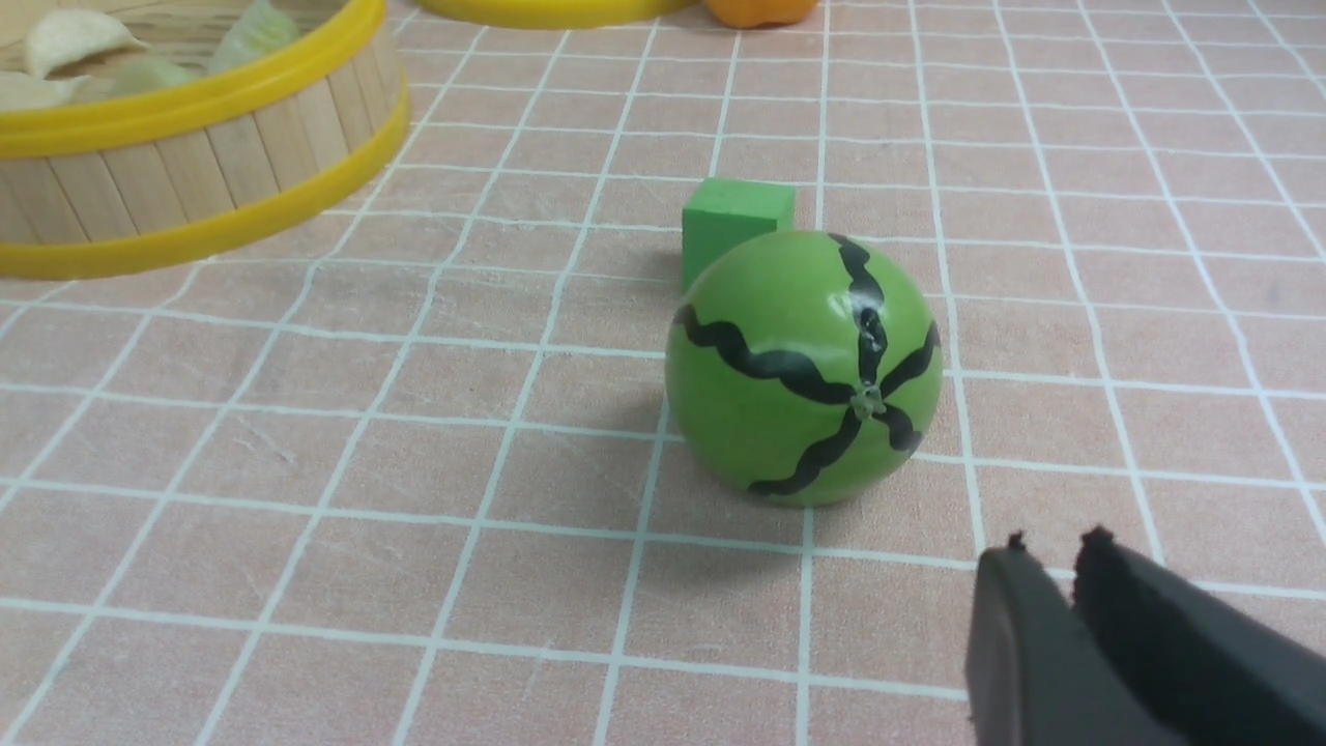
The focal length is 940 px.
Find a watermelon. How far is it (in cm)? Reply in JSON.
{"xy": [803, 371], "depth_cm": 23.8}
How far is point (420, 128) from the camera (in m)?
0.460
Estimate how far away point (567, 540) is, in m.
0.275
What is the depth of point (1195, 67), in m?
0.498
